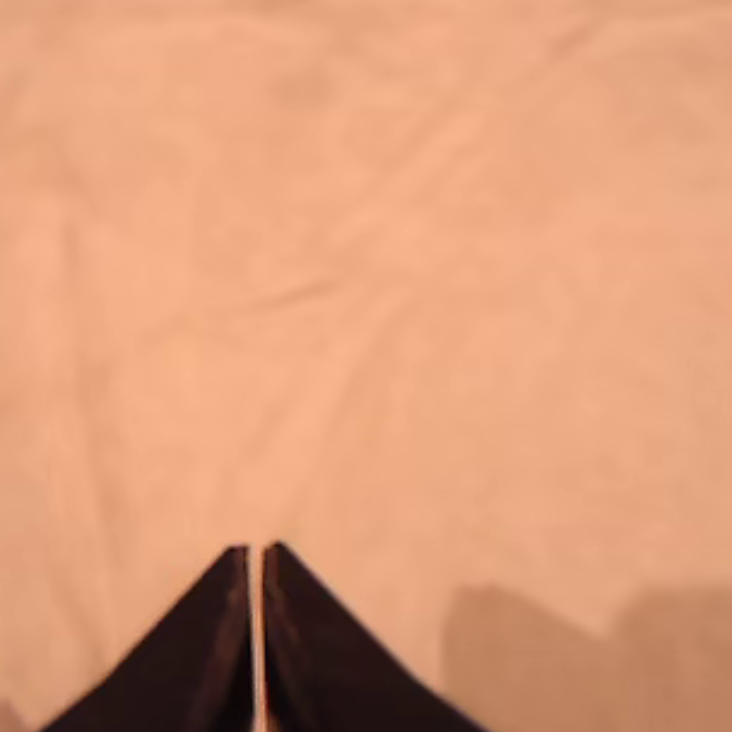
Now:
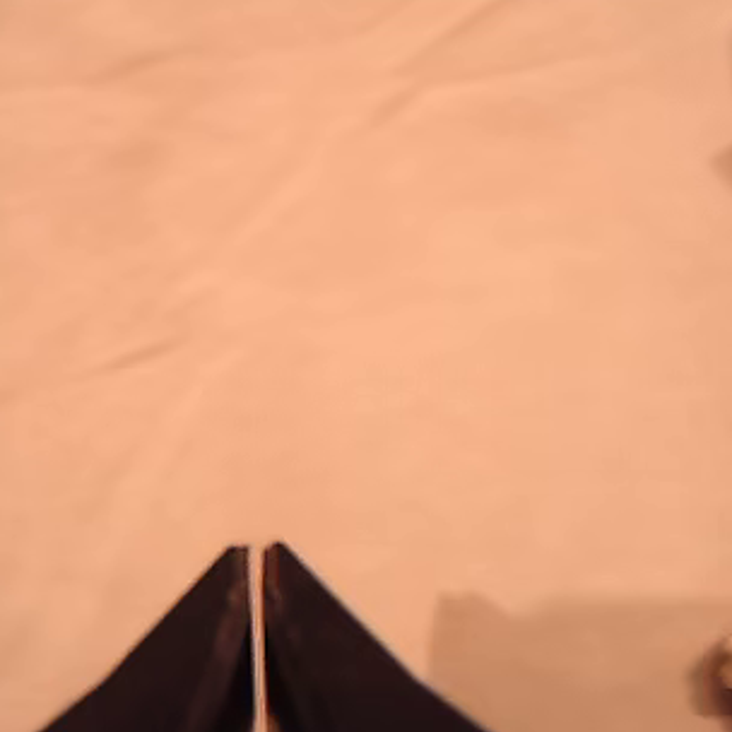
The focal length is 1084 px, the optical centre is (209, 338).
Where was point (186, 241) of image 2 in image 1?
[353, 174]
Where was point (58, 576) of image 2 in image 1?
[227, 505]
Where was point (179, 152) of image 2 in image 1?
[345, 83]
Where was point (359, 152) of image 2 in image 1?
[532, 87]
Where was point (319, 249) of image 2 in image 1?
[490, 186]
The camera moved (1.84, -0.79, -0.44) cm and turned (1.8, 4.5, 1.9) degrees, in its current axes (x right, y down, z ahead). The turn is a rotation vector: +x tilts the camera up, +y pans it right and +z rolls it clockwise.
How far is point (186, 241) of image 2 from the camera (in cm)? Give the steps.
Same point in image 1: (353, 174)
Lens distortion: small
Without the rotation = (353, 174) rotated by (-1.8, -4.5, -1.9) degrees = (262, 207)
Parallax in x = 262 - 186 = 76 px
Pixels from centre = 262 - 209 = 53 px
Depth = (focal length * move right - pixels from centre * move ahead) / parallax = (1084 * 1.84 - 53 * (-0.44)) / 76 = (1994.56 - (-23.32)) / 76 = 2017.88 / 76 = 26.6 cm
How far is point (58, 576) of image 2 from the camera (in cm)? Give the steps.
Same point in image 1: (227, 505)
Lens distortion: small
Without the rotation = (227, 505) rotated by (-1.8, -4.5, -1.9) degrees = (148, 541)
Parallax in x = 148 - 58 = 90 px
Pixels from centre = 148 - 209 = -61 px
Depth = (focal length * move right - pixels from centre * move ahead) / parallax = (1084 * 1.84 - (-61) * (-0.44)) / 90 = (1994.56 - 26.84) / 90 = 1967.72 / 90 = 21.9 cm
